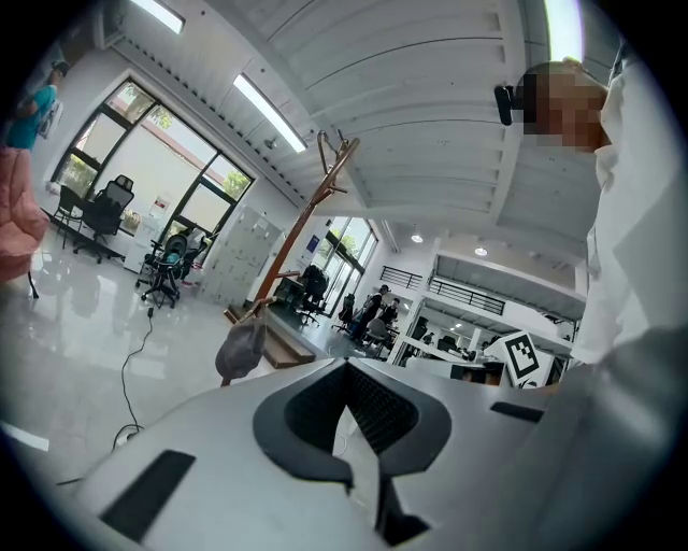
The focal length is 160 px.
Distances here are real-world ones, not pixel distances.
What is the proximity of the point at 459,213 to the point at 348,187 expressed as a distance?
1.893 metres

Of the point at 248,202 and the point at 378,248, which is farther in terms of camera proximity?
the point at 378,248

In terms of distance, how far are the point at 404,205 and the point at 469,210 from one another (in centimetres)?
97.9

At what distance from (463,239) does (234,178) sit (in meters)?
8.776

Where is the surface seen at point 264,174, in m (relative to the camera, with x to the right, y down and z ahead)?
(-1.697, -2.164, 2.950)

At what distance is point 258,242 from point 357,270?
4.552 meters

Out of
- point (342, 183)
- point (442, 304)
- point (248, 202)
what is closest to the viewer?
point (442, 304)

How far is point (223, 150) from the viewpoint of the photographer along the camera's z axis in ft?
7.517

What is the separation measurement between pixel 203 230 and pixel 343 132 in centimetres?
315.5

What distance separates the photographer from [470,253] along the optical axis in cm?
626.0

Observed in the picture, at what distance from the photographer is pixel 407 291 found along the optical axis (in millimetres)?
7473

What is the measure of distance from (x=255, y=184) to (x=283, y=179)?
2.124 feet

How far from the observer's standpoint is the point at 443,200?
80.13 inches

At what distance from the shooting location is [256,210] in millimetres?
3191

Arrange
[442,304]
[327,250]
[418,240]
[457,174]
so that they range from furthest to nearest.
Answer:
[418,240], [327,250], [457,174], [442,304]

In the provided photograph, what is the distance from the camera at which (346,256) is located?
20.307 ft

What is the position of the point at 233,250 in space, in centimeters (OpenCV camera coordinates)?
(-199.7, -46.1, 259.0)

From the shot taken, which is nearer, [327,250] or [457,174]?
[457,174]

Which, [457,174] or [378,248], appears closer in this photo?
[457,174]

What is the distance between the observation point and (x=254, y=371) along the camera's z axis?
1.455 meters

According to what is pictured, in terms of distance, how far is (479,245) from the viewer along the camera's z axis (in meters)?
6.022

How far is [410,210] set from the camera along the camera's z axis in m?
2.313

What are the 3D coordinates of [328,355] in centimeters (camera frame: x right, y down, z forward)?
(-24.8, 125.7, 238.7)
